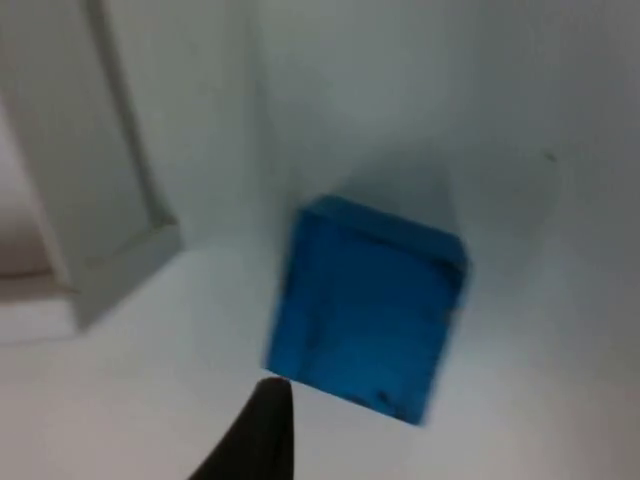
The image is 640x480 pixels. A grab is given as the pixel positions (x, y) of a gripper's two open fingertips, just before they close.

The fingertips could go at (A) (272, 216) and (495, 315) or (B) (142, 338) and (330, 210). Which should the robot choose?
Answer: A

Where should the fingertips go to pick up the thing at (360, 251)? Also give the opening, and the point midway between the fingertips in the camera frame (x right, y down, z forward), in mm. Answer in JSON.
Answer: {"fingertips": [[270, 259], [483, 329]], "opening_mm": 73, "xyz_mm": [18, 12, 200]}

